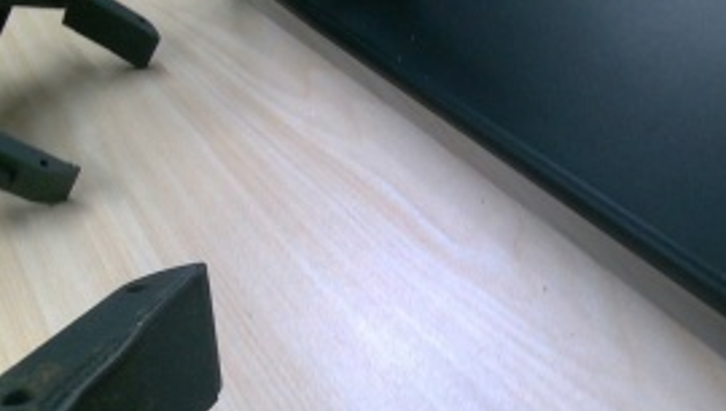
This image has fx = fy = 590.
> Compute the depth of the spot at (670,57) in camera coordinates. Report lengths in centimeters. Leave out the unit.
21.7
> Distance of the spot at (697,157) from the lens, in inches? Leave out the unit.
7.1
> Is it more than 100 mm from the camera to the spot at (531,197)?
Yes.
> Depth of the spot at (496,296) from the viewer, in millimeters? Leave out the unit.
167
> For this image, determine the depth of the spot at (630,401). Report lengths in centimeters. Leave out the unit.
13.7
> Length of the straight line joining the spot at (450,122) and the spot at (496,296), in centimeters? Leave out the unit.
7.3
